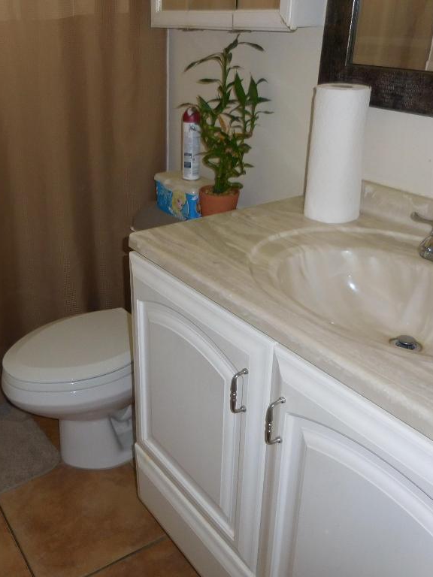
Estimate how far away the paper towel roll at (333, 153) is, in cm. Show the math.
Edge pixels: (342, 83), (330, 223)
True size: about 30.9 cm
Size in the image = sqrt((342 - 330)^2 + (223 - 83)^2) = 141 px
Focal length: about 560 px
Distance = focal length * true size / size in the image = 560 * 30.9 / 141 = 122.7 cm
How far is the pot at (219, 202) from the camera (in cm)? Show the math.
Edge pixels: (198, 200), (238, 200)
True size: about 11.4 cm
Size in the image = 238 - 198 = 40 px
Distance = focal length * true size / size in the image = 560 * 11.4 / 40 = 159.6 cm
